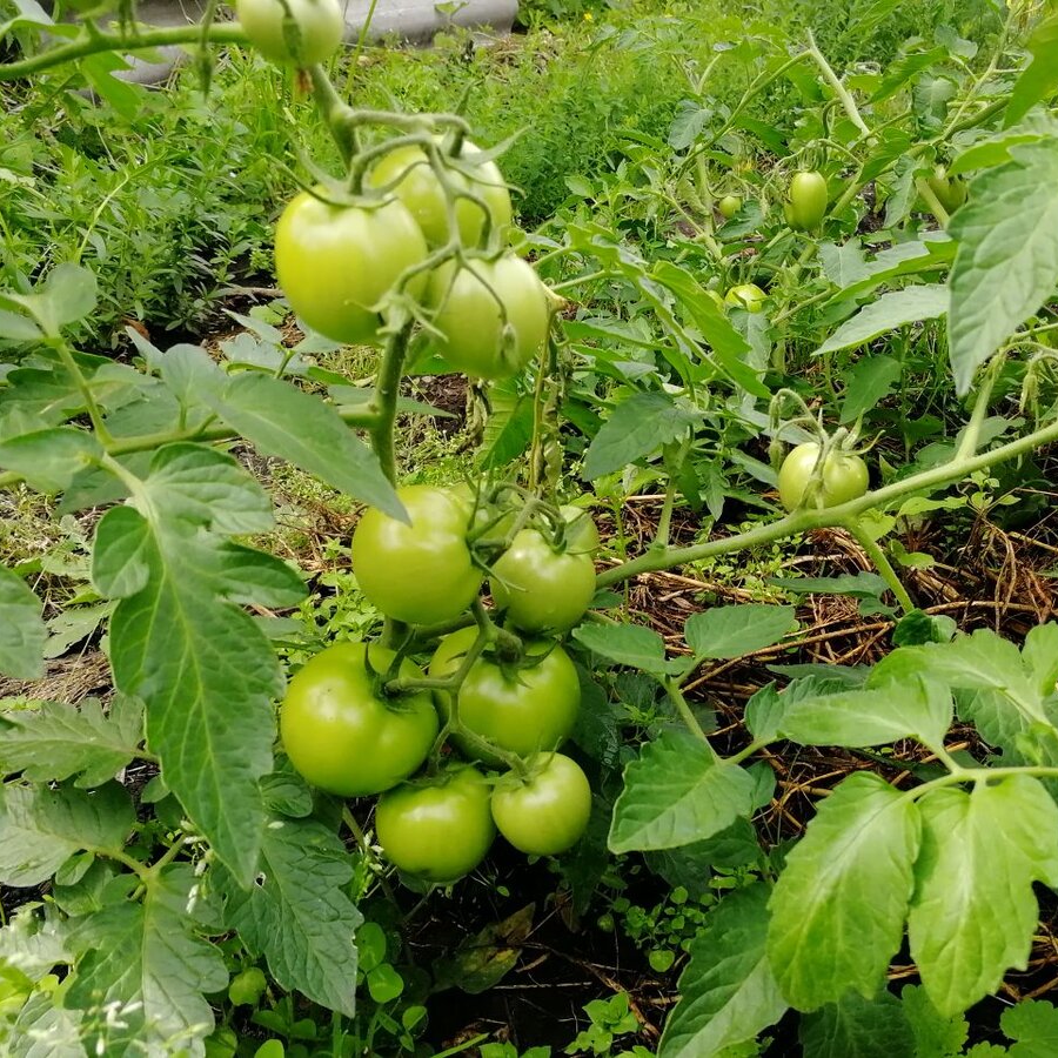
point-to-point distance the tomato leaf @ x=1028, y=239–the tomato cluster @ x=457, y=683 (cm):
28.2
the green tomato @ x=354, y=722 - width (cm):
6.2
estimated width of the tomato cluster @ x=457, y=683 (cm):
11.4
